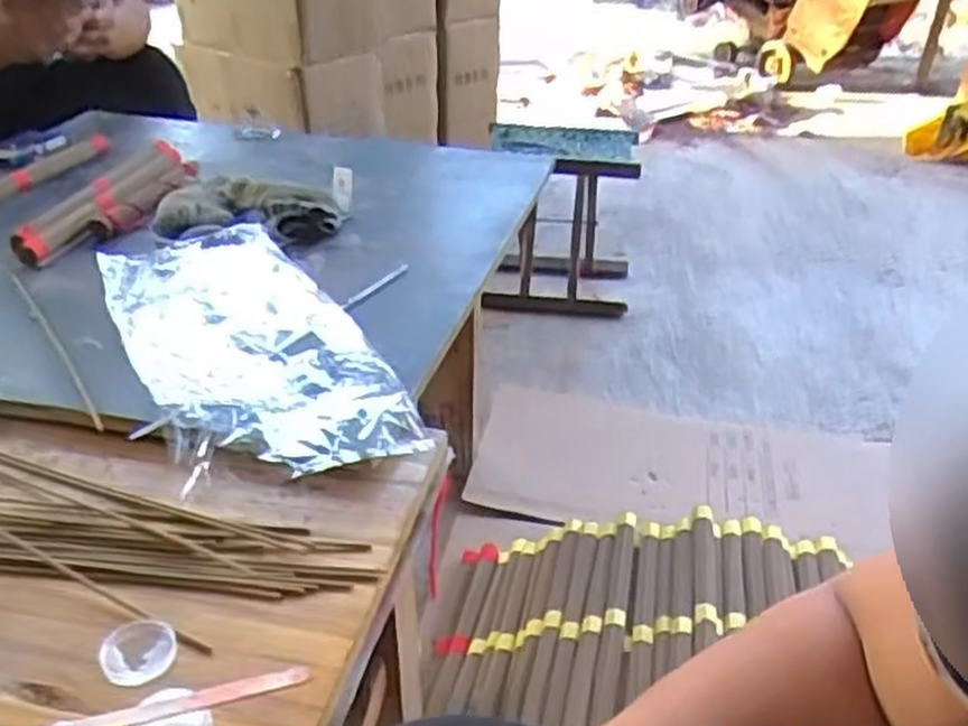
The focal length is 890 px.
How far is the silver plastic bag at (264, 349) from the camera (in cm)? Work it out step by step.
Edge pixels: (97, 252), (431, 447)
Physical size ≈ 31.5 cm
Apparent size = √((431 - 97)² + (447 - 252)²) = 387 px
Distance from the camera = focal length · physical size / apparent size = 890 · 31.5 / 387 = 72.4 cm
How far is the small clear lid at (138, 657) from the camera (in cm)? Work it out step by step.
Edge pixels: (98, 652), (177, 652)
Physical size ≈ 4.2 cm
Apparent size = 177 - 98 = 79 px
Distance from the camera = focal length · physical size / apparent size = 890 · 4.2 / 79 = 47.3 cm
